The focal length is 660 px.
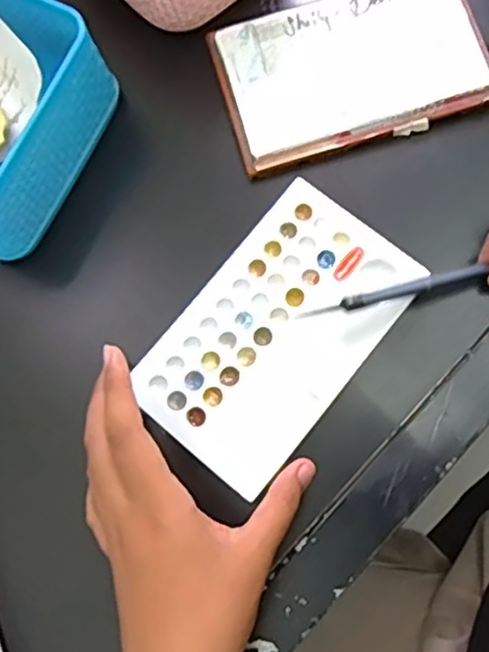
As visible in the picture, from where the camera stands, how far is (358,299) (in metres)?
0.34

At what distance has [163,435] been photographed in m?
0.35

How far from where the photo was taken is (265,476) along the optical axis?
34.1 centimetres

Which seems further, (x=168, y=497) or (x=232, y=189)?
(x=232, y=189)

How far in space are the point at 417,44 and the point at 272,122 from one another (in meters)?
0.10

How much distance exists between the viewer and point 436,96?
0.37m

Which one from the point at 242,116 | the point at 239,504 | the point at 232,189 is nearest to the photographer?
the point at 239,504

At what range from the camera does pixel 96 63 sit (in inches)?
14.50

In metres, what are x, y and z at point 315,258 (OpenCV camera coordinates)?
(0.041, -0.037, 0.360)

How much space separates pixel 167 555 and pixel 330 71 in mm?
277

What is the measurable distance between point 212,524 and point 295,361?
93 mm

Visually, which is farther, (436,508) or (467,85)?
(436,508)

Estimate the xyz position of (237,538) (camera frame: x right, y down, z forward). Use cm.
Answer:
(-0.2, 9.8, 30.8)

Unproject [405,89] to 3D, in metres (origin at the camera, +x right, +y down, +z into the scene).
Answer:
(0.094, -0.137, 0.372)

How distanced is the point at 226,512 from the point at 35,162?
0.681 feet

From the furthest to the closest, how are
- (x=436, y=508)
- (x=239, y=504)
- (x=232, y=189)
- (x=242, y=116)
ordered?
(x=436, y=508)
(x=232, y=189)
(x=242, y=116)
(x=239, y=504)

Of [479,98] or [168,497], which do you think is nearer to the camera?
[168,497]

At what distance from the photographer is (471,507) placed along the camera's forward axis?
55.7 centimetres

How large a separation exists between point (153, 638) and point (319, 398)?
0.14 m

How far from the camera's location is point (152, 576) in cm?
29.6

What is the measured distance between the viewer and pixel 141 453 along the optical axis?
30.7 cm

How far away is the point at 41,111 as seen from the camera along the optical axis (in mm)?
351

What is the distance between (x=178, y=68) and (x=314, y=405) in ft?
0.77
